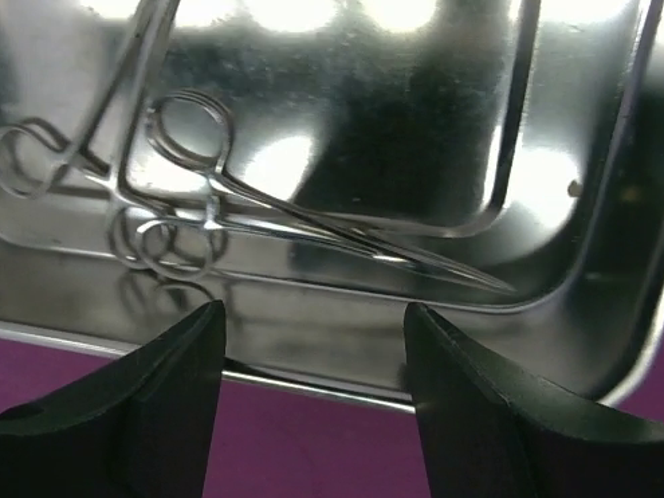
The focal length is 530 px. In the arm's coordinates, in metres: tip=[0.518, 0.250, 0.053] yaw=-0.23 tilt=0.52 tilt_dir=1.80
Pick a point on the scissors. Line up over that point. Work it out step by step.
Scissors: pixel (349, 238)
Spot straight below the gripper: (338, 266)
Error right in the image: about 0.004 m
Error up in the image: about 0.011 m
Image right, in the arm's axes = (cos(yaw), sin(yaw)) = (cos(-0.23), sin(-0.23)) = (0.974, -0.228)
Image up, in the arm's axes = (-sin(yaw), cos(yaw)) = (0.228, 0.974)
Move = error right * image right + error up * image up = 0.004 * (0.974, -0.228) + 0.011 * (0.228, 0.974) = (0.006, 0.010) m
New position = tip + move = (0.518, 0.250) + (0.006, 0.010) = (0.524, 0.260) m
Length of the move = sqrt(0.006^2 + 0.010^2) = 0.012 m
Already lined up (within 0.02 m)? 0.012 < 0.02, so yes
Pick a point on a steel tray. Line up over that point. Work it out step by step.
Steel tray: pixel (501, 93)
Spot straight below the gripper: (338, 266)
Error right in the image: about 0.045 m
Error up in the image: about 0.059 m
Image right, in the arm's axes = (cos(yaw), sin(yaw)) = (cos(-0.23), sin(-0.23)) = (0.974, -0.228)
Image up, in the arm's axes = (-sin(yaw), cos(yaw)) = (0.228, 0.974)
Move = error right * image right + error up * image up = 0.045 * (0.974, -0.228) + 0.059 * (0.228, 0.974) = (0.057, 0.047) m
New position = tip + move = (0.518, 0.250) + (0.057, 0.047) = (0.575, 0.297) m
Length of the move = sqrt(0.057^2 + 0.047^2) = 0.074 m
Already lined up (within 0.02 m)? 0.074 >= 0.02, so no
